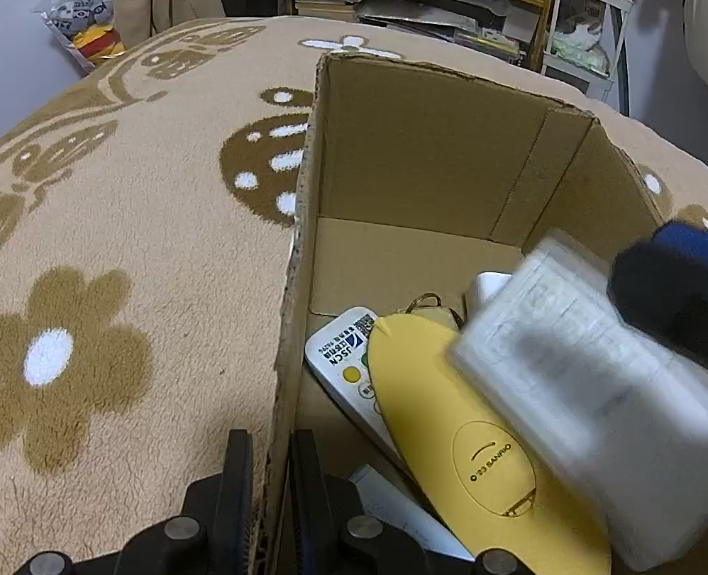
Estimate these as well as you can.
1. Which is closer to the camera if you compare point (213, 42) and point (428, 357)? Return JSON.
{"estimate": "point (428, 357)"}
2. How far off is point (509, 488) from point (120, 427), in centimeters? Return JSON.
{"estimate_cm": 16.7}
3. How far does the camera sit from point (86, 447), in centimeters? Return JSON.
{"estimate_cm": 16.3}
